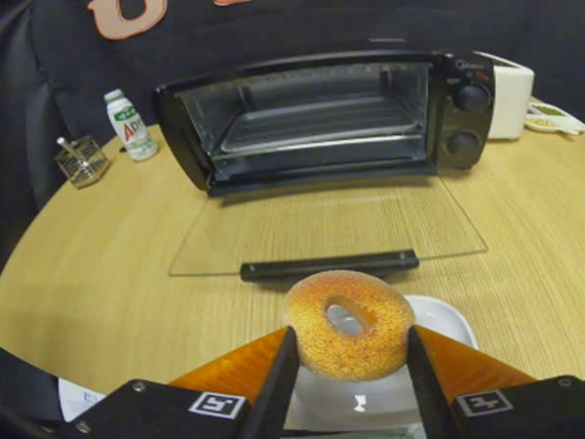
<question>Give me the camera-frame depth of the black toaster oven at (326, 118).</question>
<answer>39.8 cm</answer>
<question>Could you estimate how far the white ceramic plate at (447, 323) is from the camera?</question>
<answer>20.9 cm</answer>
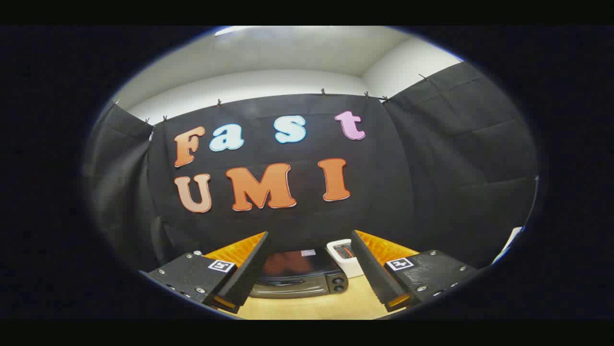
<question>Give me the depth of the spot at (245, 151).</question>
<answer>92.5 cm</answer>
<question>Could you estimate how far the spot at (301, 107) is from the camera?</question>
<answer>103.7 cm</answer>
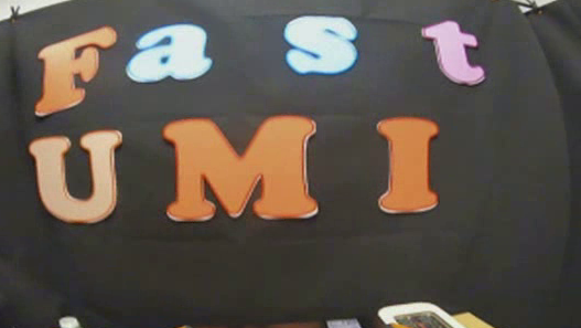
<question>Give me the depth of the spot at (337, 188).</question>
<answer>94.5 cm</answer>
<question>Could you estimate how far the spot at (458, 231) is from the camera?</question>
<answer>95.8 cm</answer>
